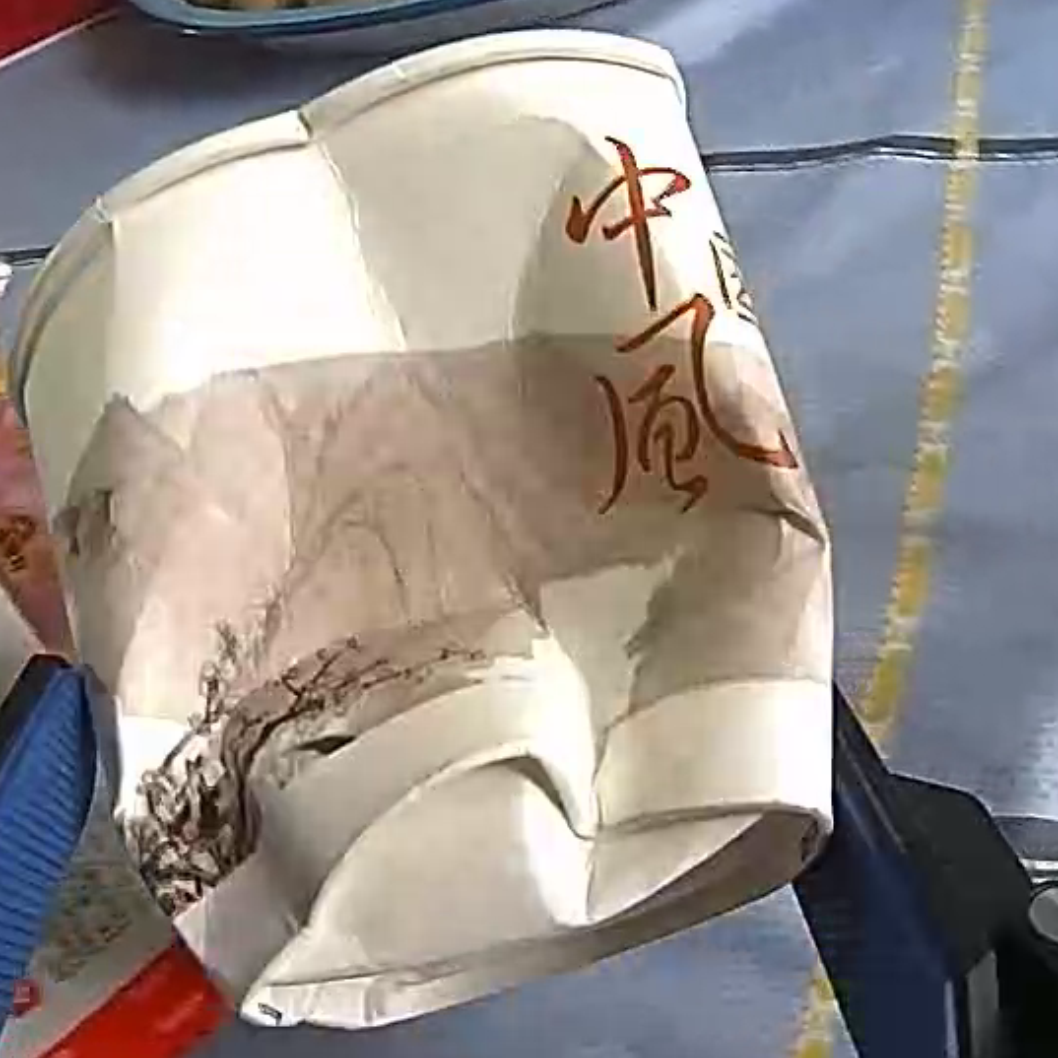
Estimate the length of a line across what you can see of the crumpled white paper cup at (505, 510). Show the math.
Physical span ~ 6.8 cm
Endpoints: (77, 643), (792, 421)
Span in the image = sqrt((792 - 77)**2 + (643 - 421)**2) = 749 px
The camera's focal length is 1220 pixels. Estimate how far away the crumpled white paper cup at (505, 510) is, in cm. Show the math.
Distance from the camera = focal length * physical span / span in the image = 1220 * 6.8 / 749 = 11.1 cm
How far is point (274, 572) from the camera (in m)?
0.106
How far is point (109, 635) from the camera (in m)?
0.108
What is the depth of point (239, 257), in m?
0.112
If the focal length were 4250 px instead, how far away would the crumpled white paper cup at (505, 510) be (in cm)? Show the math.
Distance from the camera = focal length * physical span / span in the image = 4250 * 6.8 / 749 = 38.6 cm
